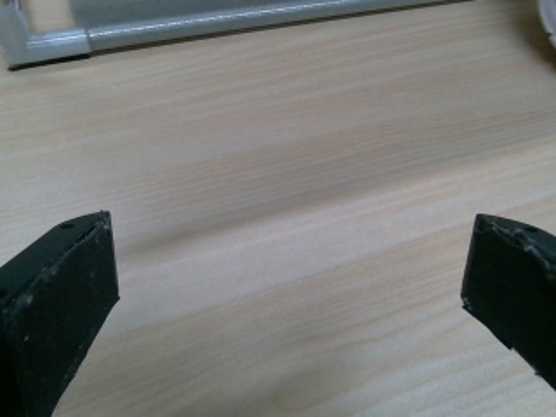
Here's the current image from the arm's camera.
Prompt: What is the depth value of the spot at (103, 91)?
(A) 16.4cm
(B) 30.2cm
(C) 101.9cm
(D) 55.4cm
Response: A

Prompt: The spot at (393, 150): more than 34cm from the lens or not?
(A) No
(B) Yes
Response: A

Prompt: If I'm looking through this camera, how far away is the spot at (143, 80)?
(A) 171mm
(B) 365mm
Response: A

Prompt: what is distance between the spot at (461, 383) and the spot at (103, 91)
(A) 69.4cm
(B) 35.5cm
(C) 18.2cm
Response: C

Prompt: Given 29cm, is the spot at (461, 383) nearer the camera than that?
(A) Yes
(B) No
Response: A

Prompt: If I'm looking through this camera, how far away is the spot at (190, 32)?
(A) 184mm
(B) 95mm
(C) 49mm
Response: A

